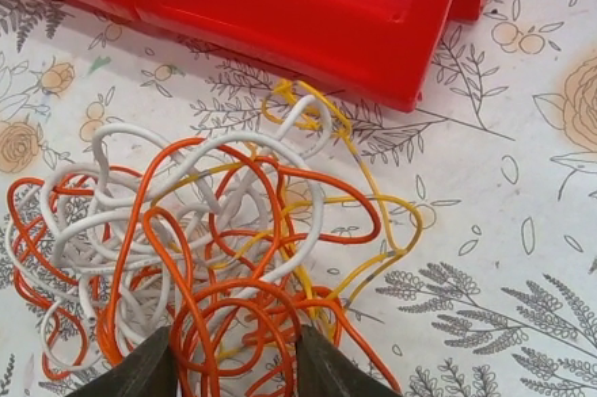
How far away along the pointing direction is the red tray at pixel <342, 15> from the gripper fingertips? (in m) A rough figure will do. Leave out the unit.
0.09

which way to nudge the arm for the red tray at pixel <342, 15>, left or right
right

